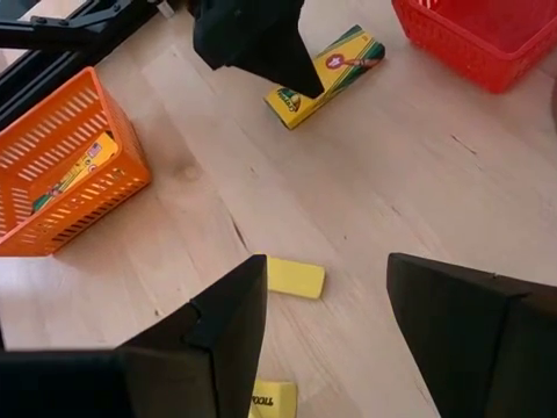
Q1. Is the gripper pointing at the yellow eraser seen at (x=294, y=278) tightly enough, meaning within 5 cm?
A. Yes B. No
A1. B. No

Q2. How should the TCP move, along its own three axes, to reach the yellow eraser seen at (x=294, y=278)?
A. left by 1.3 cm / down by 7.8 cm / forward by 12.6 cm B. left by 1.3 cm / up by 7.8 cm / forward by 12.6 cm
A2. A. left by 1.3 cm / down by 7.8 cm / forward by 12.6 cm

